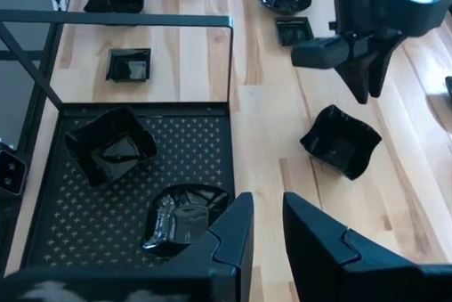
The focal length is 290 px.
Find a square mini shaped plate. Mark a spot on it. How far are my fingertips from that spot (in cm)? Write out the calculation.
Where the fingertips would meet: at (275, 208), depth ≈ 10.9 cm
Square mini shaped plate: at (293, 27), depth ≈ 50.2 cm
Forward = object depth - fingertip depth = 50.2 - 10.9 = 39.3 cm
Right of the fingertips ≈ 6.9 cm
Down from the fingertips ≈ -24.8 cm
Straight-line distance = √(forward² + right² + down²) = √(39.3² + 6.9² + (-24.8)²) = 47.0 cm
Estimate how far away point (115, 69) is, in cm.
43.1
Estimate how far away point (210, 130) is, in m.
0.407
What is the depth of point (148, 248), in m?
0.306
